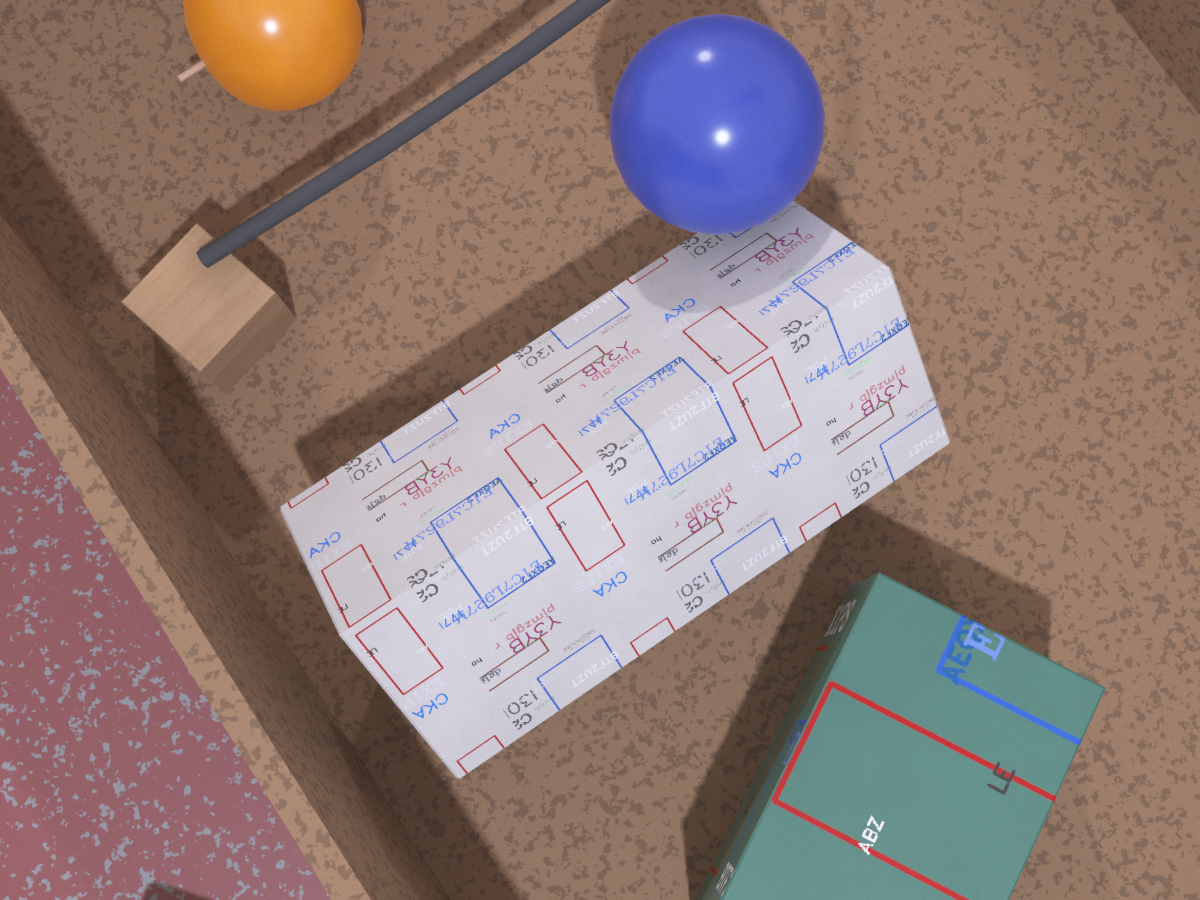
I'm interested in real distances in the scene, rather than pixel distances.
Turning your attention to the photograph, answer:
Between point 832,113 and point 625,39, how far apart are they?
82 millimetres

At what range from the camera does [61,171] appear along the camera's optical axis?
0.553 metres

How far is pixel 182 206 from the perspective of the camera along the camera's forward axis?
0.551m

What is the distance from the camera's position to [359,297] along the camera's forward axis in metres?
0.545

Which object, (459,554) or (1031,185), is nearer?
(459,554)

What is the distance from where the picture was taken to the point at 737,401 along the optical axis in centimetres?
44.1

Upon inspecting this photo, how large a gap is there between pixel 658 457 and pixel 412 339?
14.0 cm

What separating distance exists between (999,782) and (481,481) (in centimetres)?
18.1

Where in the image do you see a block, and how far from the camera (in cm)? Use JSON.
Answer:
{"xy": [210, 310], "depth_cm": 50.6}

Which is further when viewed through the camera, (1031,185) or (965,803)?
(1031,185)

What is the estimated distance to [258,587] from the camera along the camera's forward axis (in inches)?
20.77

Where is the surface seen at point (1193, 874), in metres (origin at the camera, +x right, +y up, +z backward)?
(0.202, -0.144, -0.510)

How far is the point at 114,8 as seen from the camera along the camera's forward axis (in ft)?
1.851

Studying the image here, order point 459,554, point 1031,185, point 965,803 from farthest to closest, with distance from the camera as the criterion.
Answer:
point 1031,185
point 965,803
point 459,554

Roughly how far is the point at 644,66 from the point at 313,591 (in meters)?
0.215

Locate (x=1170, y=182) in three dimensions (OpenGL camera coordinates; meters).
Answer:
(0.210, 0.098, -0.552)

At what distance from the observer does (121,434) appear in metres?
0.477

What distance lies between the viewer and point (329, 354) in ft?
1.777
